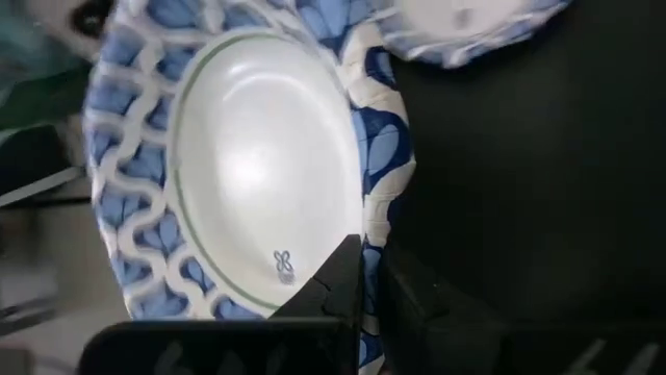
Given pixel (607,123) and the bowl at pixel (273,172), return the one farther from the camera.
Pixel (607,123) sits farther back.
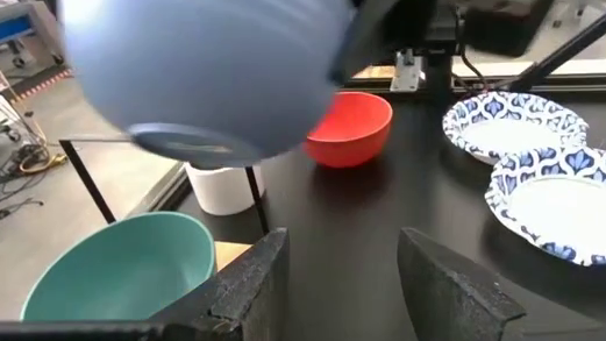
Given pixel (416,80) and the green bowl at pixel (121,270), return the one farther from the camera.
Pixel (416,80) sits farther back.
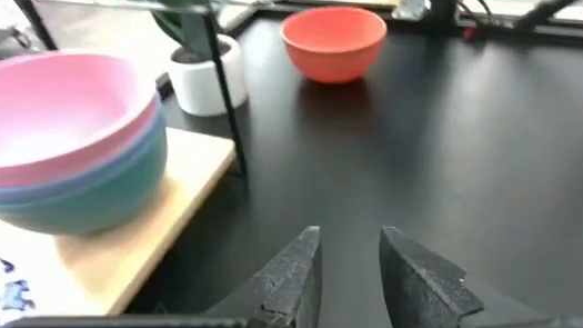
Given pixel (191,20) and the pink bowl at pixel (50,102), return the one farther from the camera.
Pixel (191,20) sits farther back.
